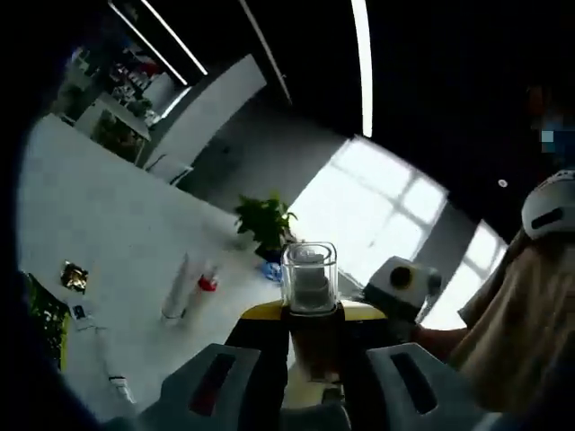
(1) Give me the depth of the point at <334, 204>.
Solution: 249 cm
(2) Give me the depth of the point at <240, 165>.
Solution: 284 cm
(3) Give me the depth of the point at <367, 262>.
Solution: 223 cm
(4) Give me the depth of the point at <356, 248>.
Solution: 230 cm
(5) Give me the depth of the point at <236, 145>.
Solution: 295 cm
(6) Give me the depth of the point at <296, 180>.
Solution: 264 cm
